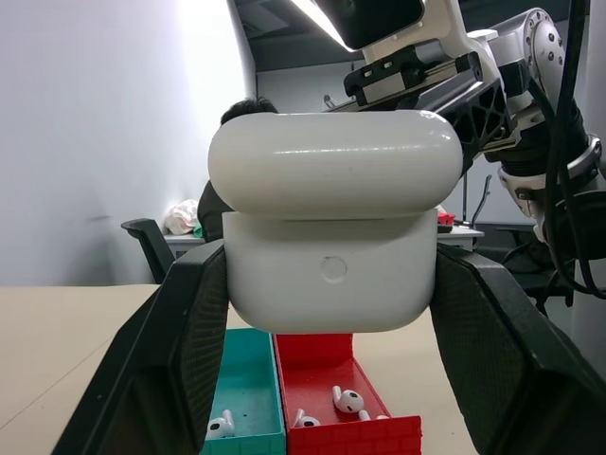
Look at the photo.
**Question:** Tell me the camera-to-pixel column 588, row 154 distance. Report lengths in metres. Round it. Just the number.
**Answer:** 0.28

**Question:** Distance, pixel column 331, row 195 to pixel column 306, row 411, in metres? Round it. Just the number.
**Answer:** 0.25

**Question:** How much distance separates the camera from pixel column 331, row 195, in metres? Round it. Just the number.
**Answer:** 0.07

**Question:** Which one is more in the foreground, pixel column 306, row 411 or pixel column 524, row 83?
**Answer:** pixel column 524, row 83

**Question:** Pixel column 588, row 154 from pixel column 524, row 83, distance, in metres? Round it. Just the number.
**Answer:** 0.14

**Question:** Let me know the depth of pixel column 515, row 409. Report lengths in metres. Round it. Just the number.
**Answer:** 0.06

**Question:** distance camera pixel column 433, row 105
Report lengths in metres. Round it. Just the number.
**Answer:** 0.13

